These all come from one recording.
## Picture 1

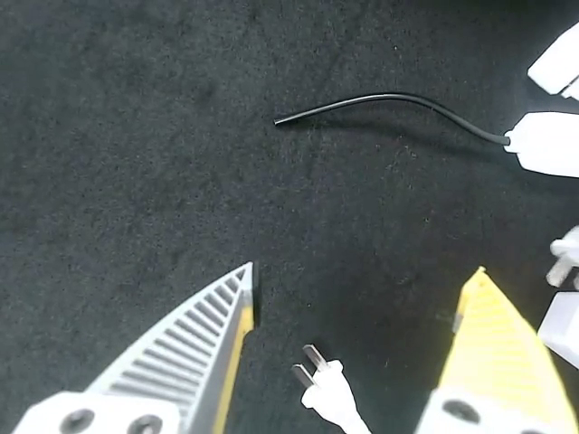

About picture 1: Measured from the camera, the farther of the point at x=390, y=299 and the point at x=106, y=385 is the point at x=390, y=299.
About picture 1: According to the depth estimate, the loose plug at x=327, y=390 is 18 centimeters from the camera.
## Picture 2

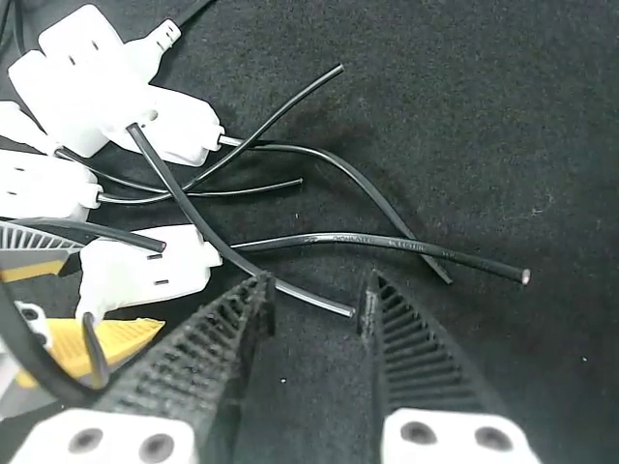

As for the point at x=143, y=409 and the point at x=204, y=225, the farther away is the point at x=204, y=225.
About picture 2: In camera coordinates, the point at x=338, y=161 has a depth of 20 centimeters.
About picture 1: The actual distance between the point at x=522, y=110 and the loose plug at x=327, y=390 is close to 18 centimeters.
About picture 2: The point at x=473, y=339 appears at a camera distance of 18 centimeters.
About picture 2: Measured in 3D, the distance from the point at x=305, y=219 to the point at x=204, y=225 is 5 centimeters.
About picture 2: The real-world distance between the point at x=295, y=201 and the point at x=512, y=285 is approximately 10 centimeters.
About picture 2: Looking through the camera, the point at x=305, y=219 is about 20 centimeters away.
